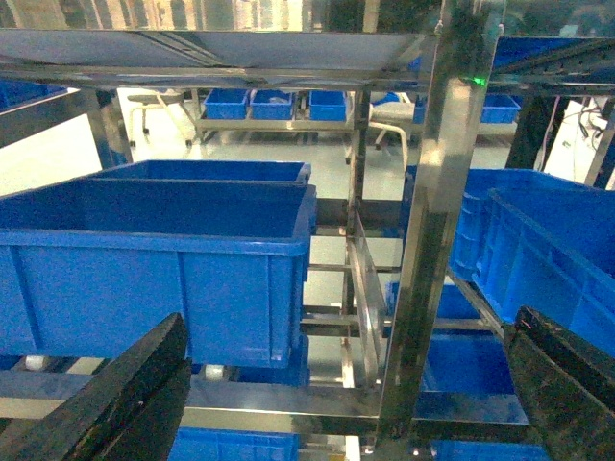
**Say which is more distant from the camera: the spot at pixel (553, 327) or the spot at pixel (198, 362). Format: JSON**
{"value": "spot at pixel (198, 362)"}

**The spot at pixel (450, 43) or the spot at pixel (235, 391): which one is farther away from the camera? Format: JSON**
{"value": "spot at pixel (235, 391)"}

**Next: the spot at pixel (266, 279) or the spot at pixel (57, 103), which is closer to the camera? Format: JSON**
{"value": "spot at pixel (266, 279)"}

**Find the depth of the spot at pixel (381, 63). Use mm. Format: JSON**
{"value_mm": 441}

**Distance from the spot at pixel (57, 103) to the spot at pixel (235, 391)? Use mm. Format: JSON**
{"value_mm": 852}

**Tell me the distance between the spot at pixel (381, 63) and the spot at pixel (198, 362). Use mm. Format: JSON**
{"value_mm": 423}

